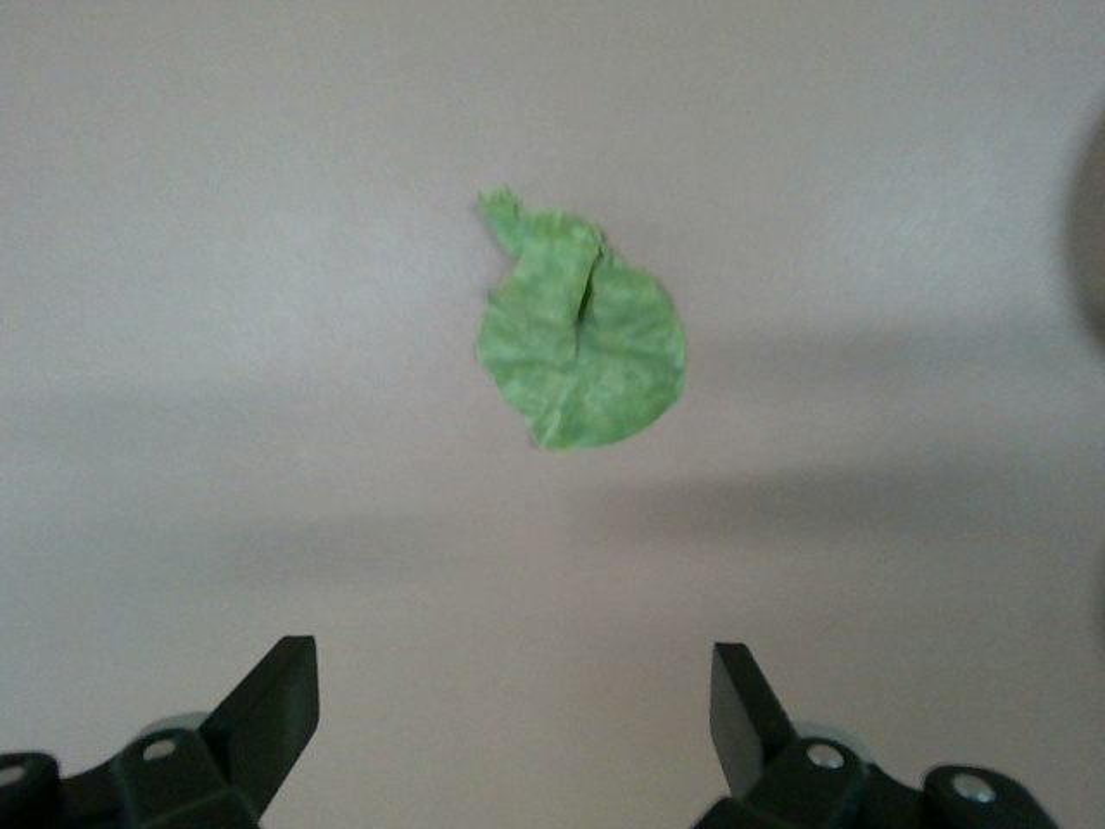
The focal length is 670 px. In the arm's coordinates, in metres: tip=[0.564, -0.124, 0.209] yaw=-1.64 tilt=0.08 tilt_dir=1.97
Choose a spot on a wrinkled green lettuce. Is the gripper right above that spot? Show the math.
Wrinkled green lettuce: pixel (580, 349)
Spot straight below the gripper: (568, 485)
Offset right in the picture: about 0.008 m
Offset up in the picture: about 0.076 m
Picture right, in the arm's axes = (cos(yaw), sin(yaw)) = (cos(-1.64), sin(-1.64)) = (-0.069, -0.998)
Picture up, in the arm's axes = (-sin(yaw), cos(yaw)) = (0.998, -0.069)
Move = offset right * picture right + offset up * picture up = 0.008 * (-0.069, -0.998) + 0.076 * (0.998, -0.069) = (0.075, -0.013) m
New position = tip + move = (0.564, -0.124) + (0.075, -0.013) = (0.639, -0.137) m
Length of the move = sqrt(0.075^2 + (-0.013)^2) = 0.076 m
Lined up (within 0.02 m)? 0.076 >= 0.02, so no
